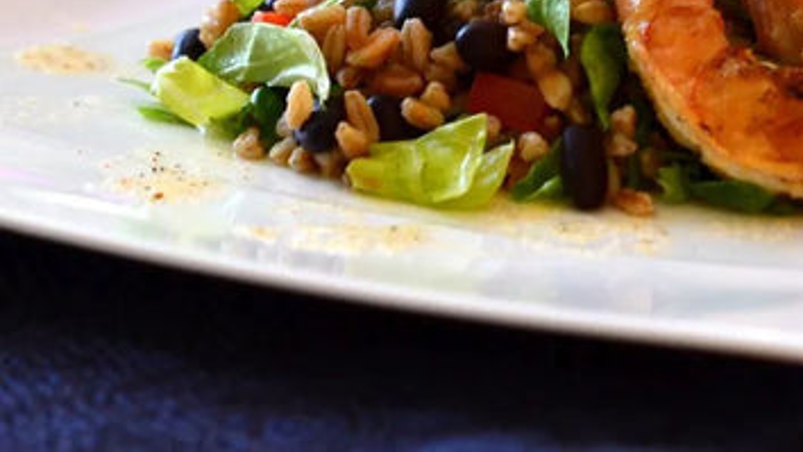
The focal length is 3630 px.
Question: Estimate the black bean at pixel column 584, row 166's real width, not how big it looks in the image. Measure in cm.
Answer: around 0.7 centimetres

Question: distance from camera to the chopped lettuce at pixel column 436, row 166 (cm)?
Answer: around 56.0 centimetres

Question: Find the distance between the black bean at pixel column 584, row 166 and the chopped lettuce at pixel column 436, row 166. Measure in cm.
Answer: around 2.3 centimetres

